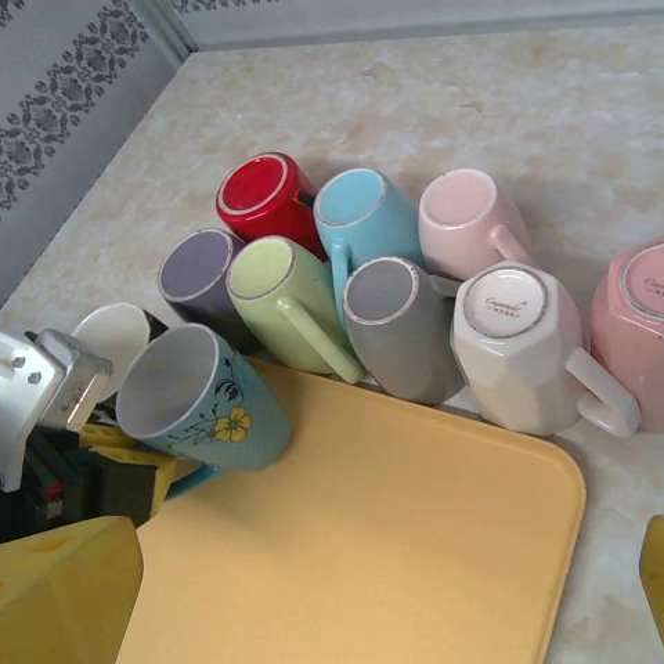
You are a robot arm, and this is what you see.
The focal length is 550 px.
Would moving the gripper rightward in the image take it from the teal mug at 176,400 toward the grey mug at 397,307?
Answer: Yes.
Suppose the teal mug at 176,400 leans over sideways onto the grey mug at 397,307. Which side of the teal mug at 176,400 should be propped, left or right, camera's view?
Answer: Right.
